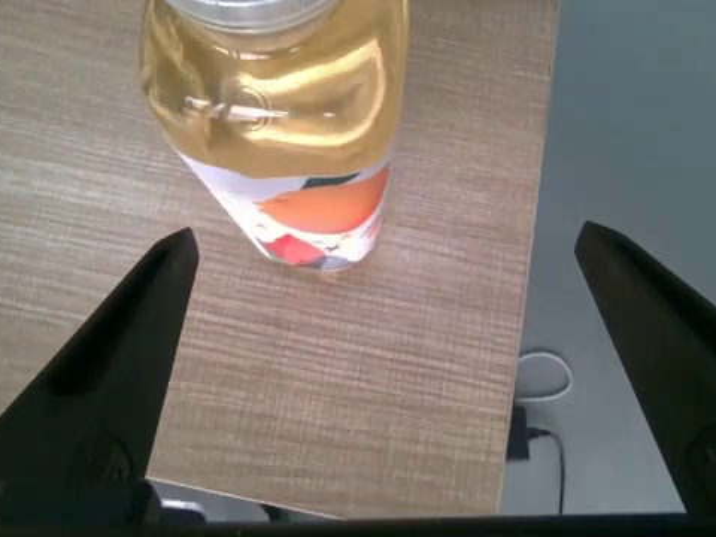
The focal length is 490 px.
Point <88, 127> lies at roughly 0.25 metres from the camera.
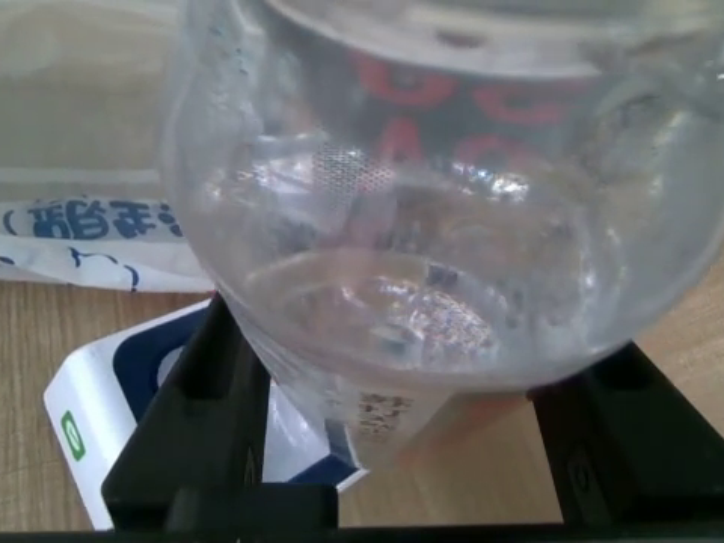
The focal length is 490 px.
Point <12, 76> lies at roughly 0.24 metres from the camera.
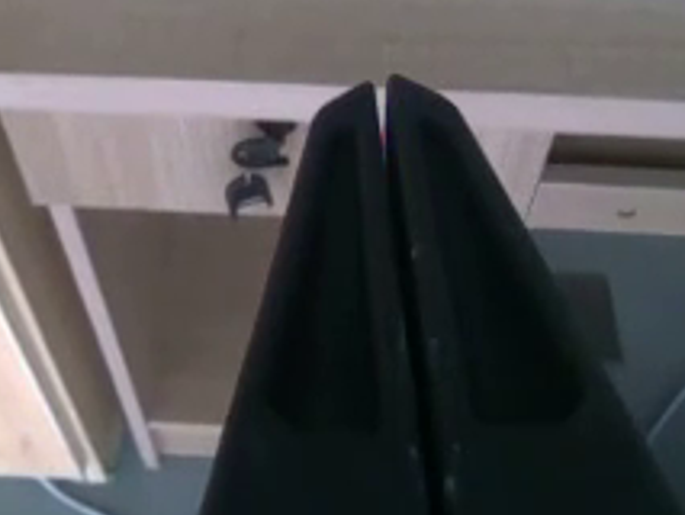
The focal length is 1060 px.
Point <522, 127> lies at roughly 0.51 metres from the camera.
